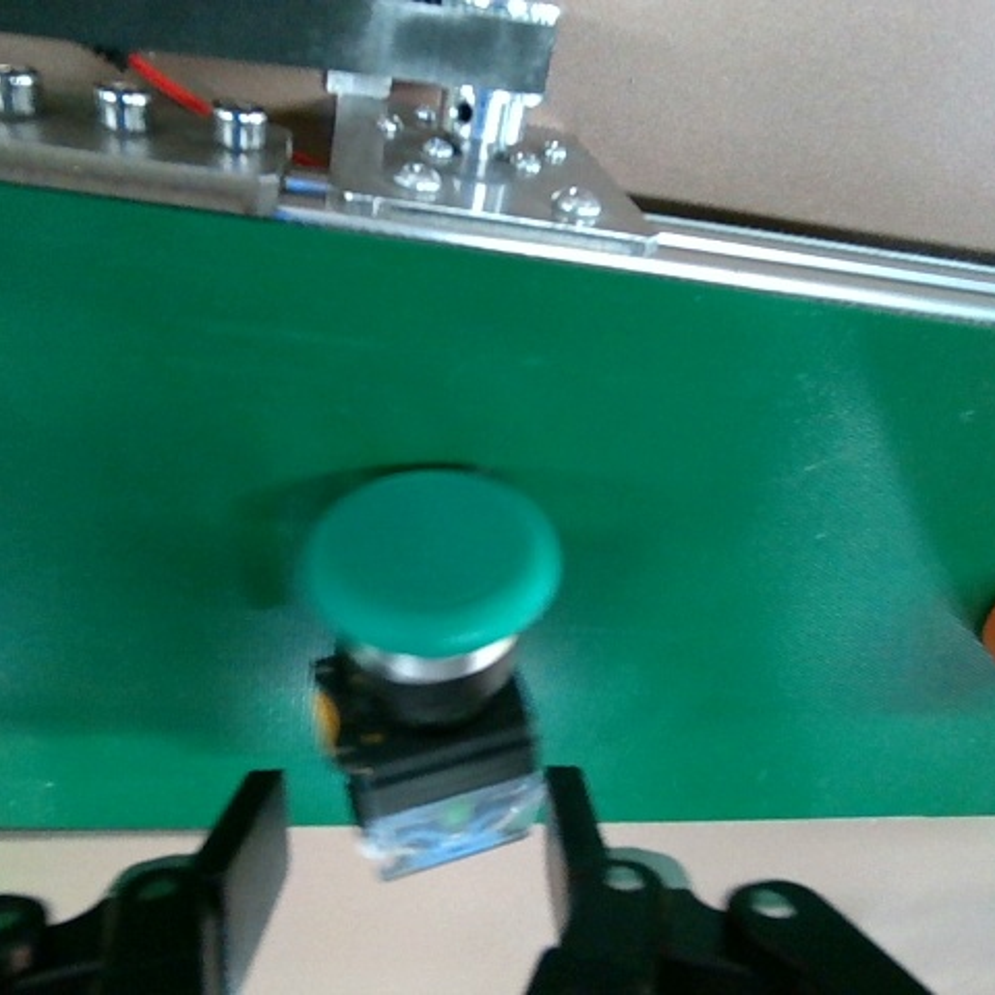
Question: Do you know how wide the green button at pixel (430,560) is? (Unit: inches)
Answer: I'd put it at 1.7 in.

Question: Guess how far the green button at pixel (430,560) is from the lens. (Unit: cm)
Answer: I'd say 12.9 cm.

